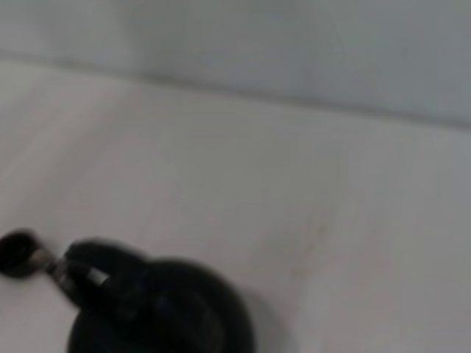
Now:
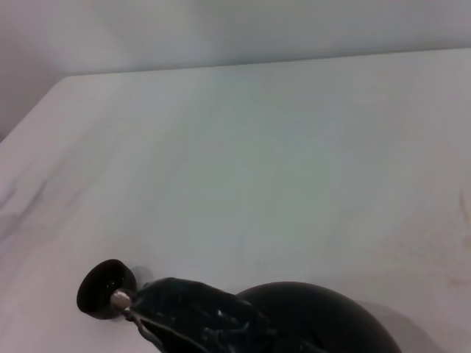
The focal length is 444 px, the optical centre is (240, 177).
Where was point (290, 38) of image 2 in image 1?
[212, 63]
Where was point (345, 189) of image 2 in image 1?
[235, 195]
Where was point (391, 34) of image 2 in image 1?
[290, 79]
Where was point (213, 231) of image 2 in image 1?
[121, 215]
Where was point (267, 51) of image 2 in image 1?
[191, 69]
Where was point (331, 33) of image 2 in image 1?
[245, 67]
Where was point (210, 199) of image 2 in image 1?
[123, 188]
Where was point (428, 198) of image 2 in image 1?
[292, 210]
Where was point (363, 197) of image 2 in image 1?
[247, 203]
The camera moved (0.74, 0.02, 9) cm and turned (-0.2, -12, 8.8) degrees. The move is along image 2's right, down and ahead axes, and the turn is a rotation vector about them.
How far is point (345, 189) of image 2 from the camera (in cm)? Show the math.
In image 1: (235, 195)
Lens distortion: small
With the camera's turn undone = (235, 195) rotated by (0.2, 12, -8.8) degrees = (332, 187)
Shift in x = 332 - 345 = -13 px
Pixels from centre = 332 - 240 = 92 px
Depth = (focal length × move right - pixels from centre × move ahead) / shift = (444 × 0.74 - 92 × 9) / (-13) = (328.56 - 828) / (-13) = -499.44 / (-13) = 38.4 cm
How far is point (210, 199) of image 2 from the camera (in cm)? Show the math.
In image 1: (123, 188)
Lens distortion: small
With the camera's turn undone = (123, 188) rotated by (0.2, 12, -8.8) degrees = (221, 196)
Shift in x = 221 - 210 = 11 px
Pixels from centre = 221 - 240 = -19 px
Depth = (focal length × move right - pixels from centre × move ahead) / shift = (444 × 0.74 - (-19) × 9) / 11 = (328.56 - (-171)) / 11 = 499.56 / 11 = 45.4 cm
